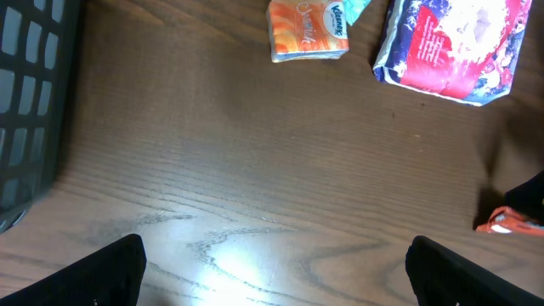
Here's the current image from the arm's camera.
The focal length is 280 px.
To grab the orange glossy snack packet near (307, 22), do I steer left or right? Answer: Looks like right.
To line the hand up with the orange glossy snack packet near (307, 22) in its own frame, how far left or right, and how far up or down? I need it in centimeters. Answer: It's 3.1 centimeters to the right and 6.9 centimeters up in the gripper's frame.
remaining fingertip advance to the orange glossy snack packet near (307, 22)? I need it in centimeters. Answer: 21.2 centimeters in the pointing direction.
